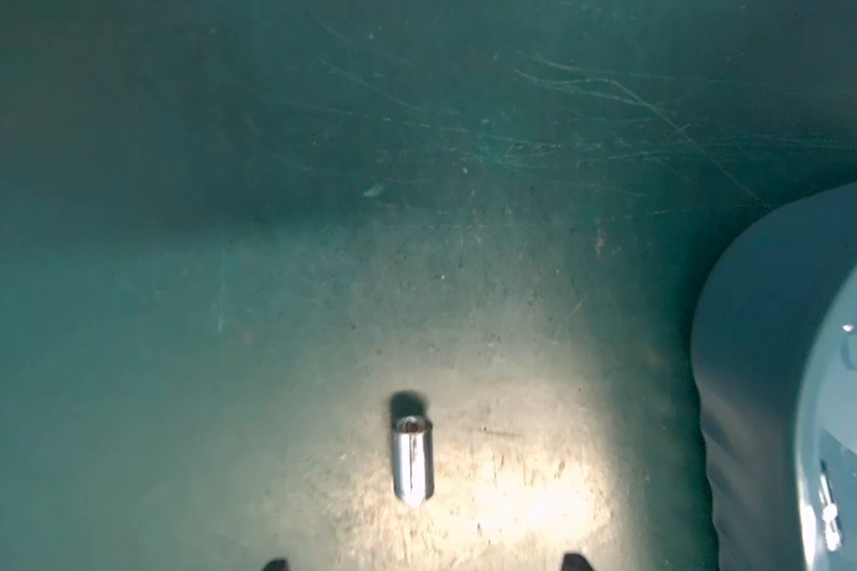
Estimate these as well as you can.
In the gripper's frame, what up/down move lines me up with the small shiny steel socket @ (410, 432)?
41 mm down
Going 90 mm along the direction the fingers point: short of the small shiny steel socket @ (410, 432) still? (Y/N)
N
